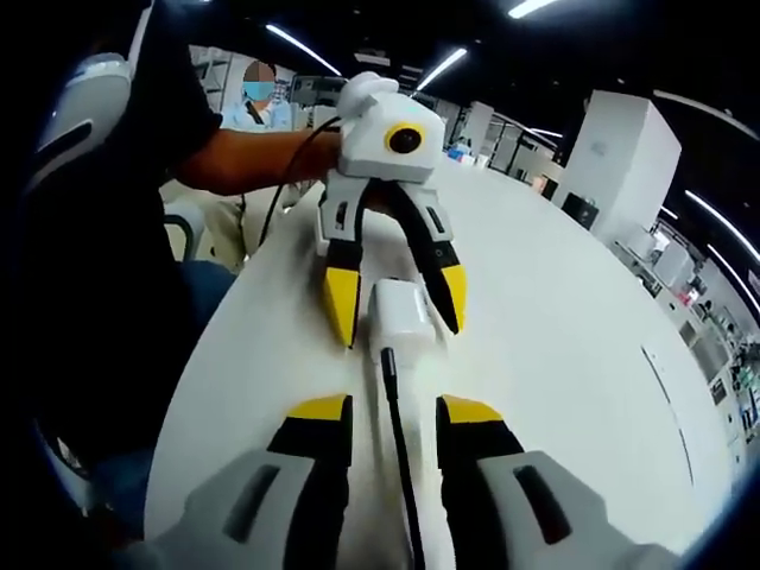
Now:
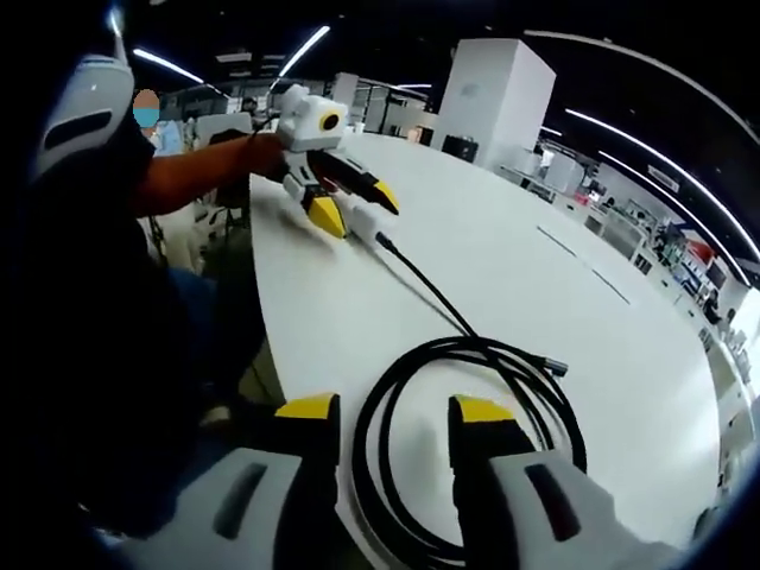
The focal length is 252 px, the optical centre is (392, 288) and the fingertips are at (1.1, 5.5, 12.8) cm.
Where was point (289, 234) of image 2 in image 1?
[306, 296]
